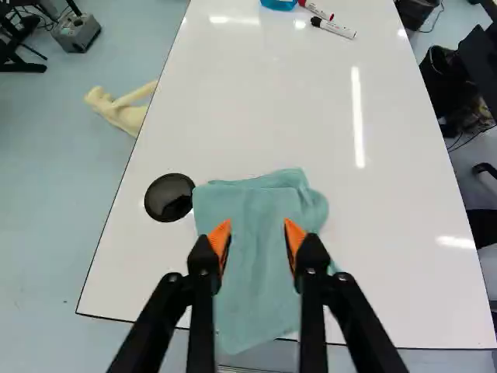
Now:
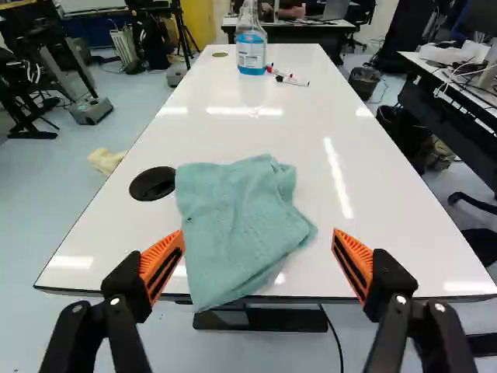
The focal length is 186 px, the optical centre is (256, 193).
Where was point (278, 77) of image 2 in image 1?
[314, 19]
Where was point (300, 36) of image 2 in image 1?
out of view
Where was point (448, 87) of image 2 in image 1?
out of view
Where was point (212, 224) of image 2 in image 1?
[237, 269]
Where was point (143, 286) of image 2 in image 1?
on the gripper
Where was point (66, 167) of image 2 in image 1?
[64, 109]
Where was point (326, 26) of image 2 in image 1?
out of view
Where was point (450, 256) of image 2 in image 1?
[462, 306]
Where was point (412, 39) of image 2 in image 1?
out of view
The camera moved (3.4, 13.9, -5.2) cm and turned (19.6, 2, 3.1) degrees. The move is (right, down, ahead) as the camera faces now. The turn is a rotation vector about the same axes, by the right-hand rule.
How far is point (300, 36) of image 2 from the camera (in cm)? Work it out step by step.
Match in image 1: out of view, so can't triangulate
Depth ≈ 169.9 cm
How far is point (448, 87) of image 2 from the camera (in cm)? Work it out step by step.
Match in image 1: out of view, so can't triangulate
Depth ≈ 64.0 cm
